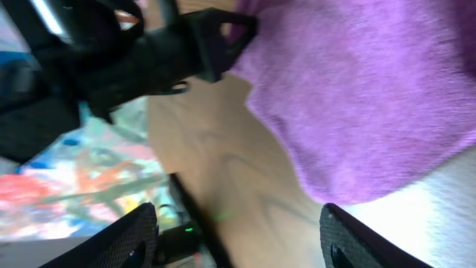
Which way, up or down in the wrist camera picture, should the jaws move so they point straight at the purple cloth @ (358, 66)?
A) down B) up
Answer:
B) up
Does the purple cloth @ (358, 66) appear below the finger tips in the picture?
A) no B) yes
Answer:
A) no
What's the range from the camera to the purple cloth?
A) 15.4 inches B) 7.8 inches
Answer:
B) 7.8 inches
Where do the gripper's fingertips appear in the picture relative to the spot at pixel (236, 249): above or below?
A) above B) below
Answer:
A) above
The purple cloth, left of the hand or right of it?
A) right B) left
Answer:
A) right
